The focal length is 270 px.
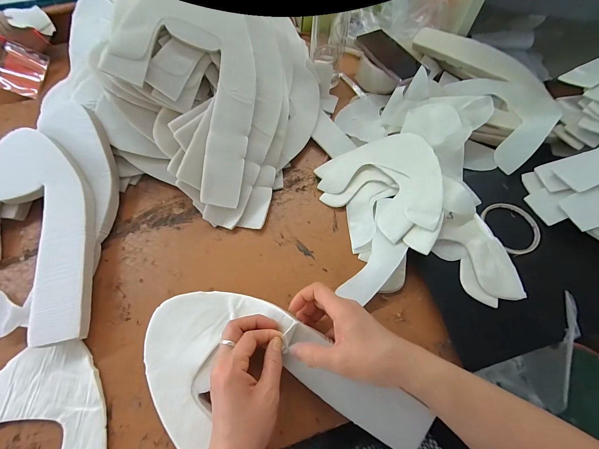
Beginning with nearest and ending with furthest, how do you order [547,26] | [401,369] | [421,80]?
[401,369]
[421,80]
[547,26]

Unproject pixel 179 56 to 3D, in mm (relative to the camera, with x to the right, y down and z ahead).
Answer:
(-174, -244, 393)

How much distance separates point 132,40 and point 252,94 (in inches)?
6.62

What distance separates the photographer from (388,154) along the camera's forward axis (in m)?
0.466

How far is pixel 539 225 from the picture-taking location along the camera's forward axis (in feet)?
1.356

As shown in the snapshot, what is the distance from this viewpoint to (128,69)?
1.194 ft

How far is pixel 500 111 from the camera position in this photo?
0.496 meters

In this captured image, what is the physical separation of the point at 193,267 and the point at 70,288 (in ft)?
0.478

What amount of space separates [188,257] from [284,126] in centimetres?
25.9

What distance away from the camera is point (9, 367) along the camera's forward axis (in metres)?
0.331

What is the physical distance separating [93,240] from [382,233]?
41.3 centimetres

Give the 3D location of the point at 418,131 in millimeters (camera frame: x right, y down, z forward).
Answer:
(208, -163, 475)

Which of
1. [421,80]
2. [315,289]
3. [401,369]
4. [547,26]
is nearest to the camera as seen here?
[401,369]

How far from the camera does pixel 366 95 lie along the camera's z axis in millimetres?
568

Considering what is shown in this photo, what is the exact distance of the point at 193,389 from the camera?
0.313 m

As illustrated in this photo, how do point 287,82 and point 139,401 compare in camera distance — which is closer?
point 139,401

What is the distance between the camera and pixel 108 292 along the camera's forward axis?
379 millimetres

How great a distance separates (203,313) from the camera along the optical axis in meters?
0.344

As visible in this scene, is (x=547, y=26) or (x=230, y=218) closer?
(x=230, y=218)

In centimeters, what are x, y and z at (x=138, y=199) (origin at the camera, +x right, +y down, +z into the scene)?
(-26.7, -4.1, 44.9)

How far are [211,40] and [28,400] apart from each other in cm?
51.7

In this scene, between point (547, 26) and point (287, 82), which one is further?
point (547, 26)

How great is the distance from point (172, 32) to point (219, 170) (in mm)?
201
